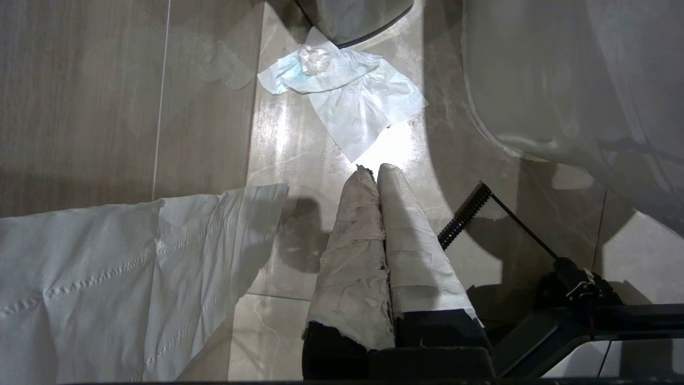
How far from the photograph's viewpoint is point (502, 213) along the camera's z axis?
610 millimetres

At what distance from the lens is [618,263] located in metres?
0.624

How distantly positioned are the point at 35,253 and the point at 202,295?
13.3 cm

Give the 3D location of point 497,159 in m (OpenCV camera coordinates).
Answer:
(0.274, -0.070, 0.603)

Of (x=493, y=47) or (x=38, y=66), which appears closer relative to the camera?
(x=38, y=66)

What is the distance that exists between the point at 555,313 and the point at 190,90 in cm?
49.2

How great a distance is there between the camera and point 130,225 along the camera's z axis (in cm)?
12.8

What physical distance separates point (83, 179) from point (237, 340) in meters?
0.474

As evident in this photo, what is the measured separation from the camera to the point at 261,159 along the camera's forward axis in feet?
1.962

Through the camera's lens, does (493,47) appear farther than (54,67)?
Yes

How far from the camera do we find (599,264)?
0.623 metres

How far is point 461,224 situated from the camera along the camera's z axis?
0.610 m

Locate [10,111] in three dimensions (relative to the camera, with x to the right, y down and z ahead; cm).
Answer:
(-17.8, -4.8, 18.4)

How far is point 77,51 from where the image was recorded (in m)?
0.221

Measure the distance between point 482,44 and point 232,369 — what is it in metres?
0.701

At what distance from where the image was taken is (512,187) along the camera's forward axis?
60.8 cm

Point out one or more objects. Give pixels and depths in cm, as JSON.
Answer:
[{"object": "white sheet", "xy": [107, 277], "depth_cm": 12.1}]

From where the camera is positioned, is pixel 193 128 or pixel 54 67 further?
pixel 193 128
